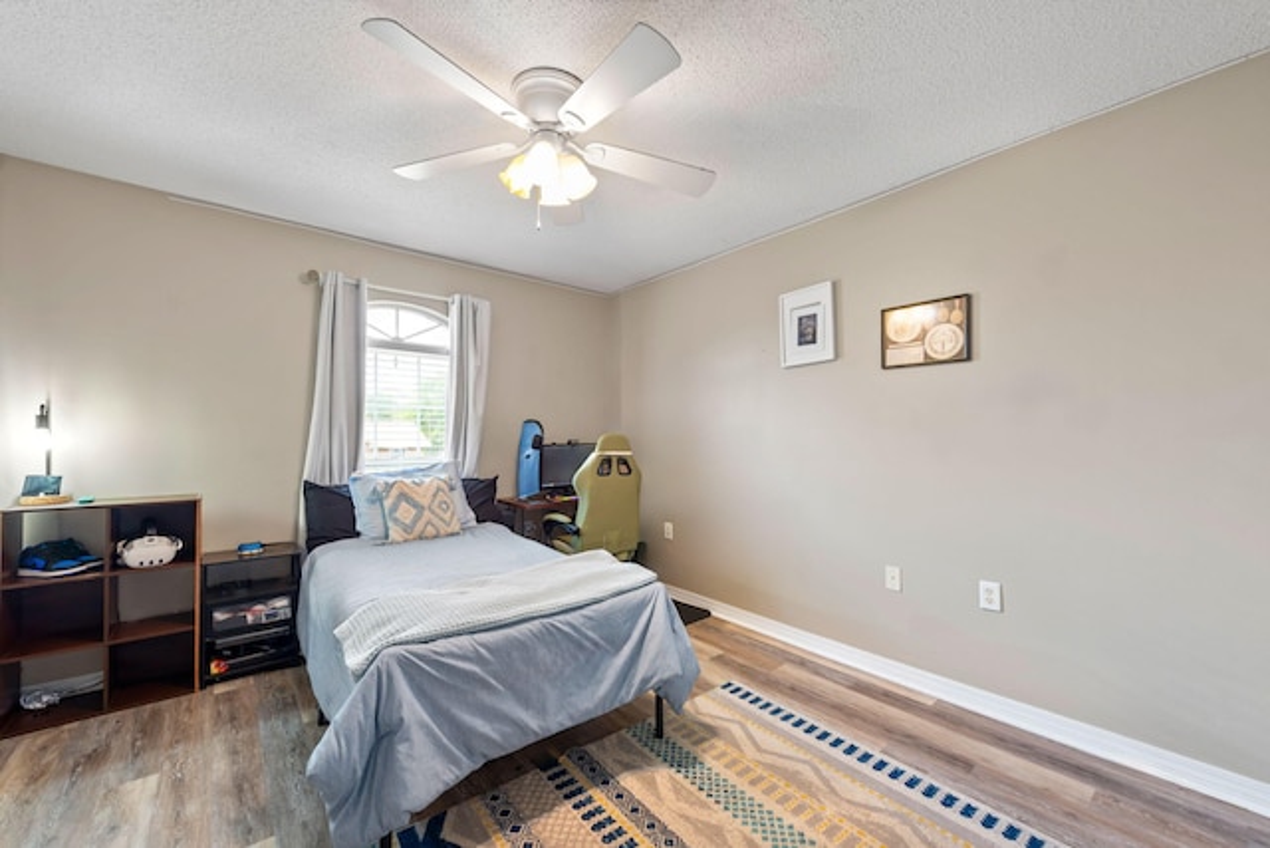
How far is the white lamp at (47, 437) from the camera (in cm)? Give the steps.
Endpoints: (42, 402), (46, 475)
Physical span ≈ 34.6 cm
Span in pixels = sqrt((46 - 42)^2 + (475 - 402)^2) = 73 px
Focal length ≈ 520 px
Distance = focal length * physical span / span in pixels = 520 * 34.6 / 73 = 246.5 cm
